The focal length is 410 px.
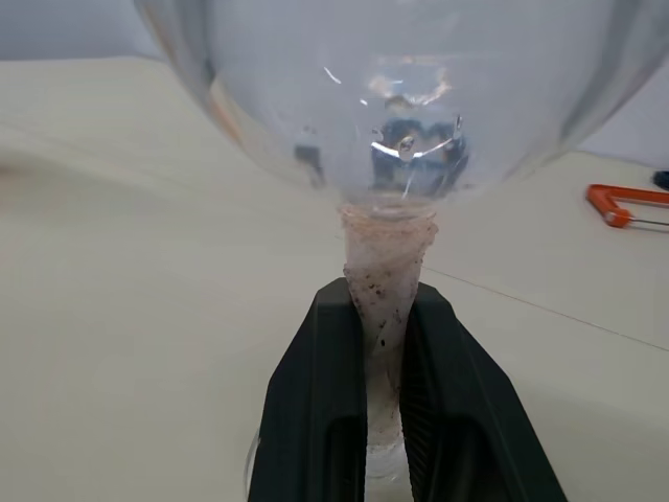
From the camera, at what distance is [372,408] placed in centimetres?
7.8

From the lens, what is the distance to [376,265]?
72 mm

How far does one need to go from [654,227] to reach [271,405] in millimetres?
335

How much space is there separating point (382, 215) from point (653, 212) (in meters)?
0.336

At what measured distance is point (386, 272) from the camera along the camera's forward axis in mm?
72

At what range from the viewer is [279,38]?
7.6 centimetres

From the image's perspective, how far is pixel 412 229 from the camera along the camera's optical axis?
0.229 ft

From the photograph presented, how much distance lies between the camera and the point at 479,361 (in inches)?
2.61

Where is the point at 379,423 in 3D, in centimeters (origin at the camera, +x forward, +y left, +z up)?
(8.0, -1.0, -3.3)

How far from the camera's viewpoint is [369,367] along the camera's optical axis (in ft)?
0.248

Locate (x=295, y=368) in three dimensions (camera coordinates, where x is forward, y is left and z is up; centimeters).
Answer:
(6.4, 0.5, -1.8)

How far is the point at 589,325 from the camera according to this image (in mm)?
190

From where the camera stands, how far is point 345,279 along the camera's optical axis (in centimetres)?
8.4

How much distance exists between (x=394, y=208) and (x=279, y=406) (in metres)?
0.036

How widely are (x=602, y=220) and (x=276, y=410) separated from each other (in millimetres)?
320

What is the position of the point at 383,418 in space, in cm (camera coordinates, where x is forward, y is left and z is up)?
(8.0, -1.0, -3.2)
